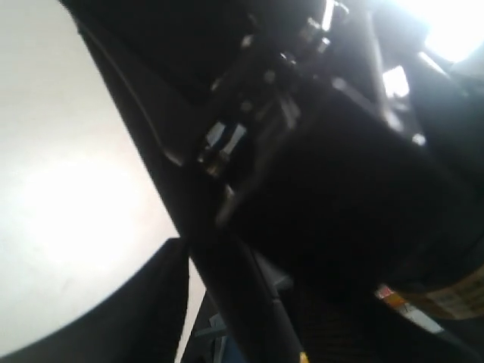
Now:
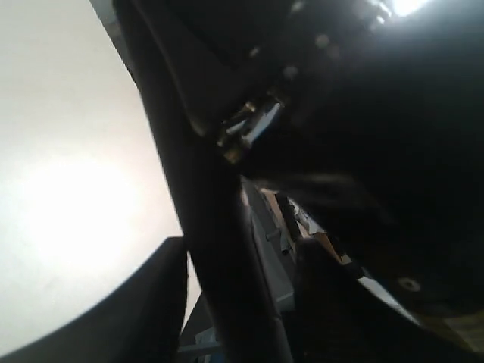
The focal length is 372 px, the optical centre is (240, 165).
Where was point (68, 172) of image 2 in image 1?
[68, 175]
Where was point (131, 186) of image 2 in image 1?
[130, 182]
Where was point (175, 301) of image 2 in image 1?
on the gripper
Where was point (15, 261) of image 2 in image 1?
[29, 267]
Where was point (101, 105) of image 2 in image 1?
[91, 105]
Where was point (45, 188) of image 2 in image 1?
[48, 194]
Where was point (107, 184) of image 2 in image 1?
[107, 183]
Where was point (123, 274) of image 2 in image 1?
[133, 268]
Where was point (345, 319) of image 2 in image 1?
on the gripper
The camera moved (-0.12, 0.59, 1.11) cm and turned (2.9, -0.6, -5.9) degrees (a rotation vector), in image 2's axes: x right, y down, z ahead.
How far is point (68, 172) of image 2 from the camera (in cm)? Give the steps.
Match in image 1: (68, 175)
Lens distortion: small
Corrected for the turn = (68, 175) rotated by (-2.9, 0.6, 5.9) degrees = (71, 176)
Shift in y = 176 - 172 = 4 px, too small to triangulate
Depth ~ 42.7 cm
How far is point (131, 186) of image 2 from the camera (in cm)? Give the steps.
Match in image 1: (130, 182)
Lens distortion: small
Corrected for the turn = (130, 182) rotated by (-2.9, 0.6, 5.9) degrees = (132, 190)
Shift in y = 190 - 186 = 4 px, too small to triangulate
Depth ~ 53.7 cm
